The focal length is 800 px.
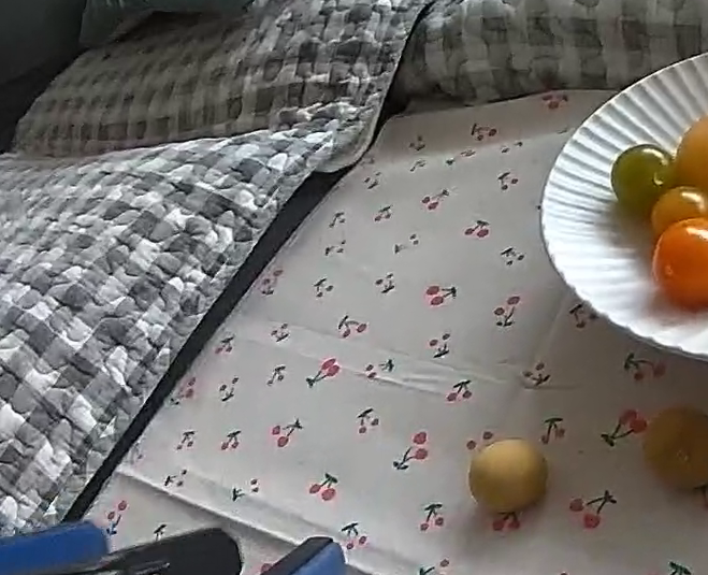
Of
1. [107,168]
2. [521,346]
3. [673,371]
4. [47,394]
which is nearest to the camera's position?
[673,371]

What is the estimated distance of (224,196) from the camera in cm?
45.9

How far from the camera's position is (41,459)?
0.384 metres

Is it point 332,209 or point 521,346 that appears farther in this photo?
point 332,209

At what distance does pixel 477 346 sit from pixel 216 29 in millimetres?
439

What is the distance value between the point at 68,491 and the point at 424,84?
0.328 metres

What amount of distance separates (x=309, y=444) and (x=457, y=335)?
0.082 metres

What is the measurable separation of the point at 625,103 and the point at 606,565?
0.219 meters

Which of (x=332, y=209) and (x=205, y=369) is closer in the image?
(x=205, y=369)

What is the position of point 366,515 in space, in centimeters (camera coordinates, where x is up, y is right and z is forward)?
(-8.9, 0.3, 30.8)

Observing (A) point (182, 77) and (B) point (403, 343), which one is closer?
(B) point (403, 343)

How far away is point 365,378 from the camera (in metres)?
0.364

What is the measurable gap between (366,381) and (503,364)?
0.066m

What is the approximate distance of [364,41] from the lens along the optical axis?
0.509 meters

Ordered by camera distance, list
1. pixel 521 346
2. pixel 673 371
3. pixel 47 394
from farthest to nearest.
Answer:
pixel 47 394, pixel 521 346, pixel 673 371

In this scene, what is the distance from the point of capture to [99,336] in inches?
16.48

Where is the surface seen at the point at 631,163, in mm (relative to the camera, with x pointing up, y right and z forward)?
(52, 111, 311)

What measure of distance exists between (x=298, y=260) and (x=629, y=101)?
20.2 centimetres

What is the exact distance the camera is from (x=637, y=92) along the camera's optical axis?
361mm

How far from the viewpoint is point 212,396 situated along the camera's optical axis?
0.408 m

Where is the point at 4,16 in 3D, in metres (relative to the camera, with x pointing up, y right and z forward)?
(0.306, -0.407, 0.812)

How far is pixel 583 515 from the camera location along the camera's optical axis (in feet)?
0.864

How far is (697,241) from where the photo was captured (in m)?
0.260
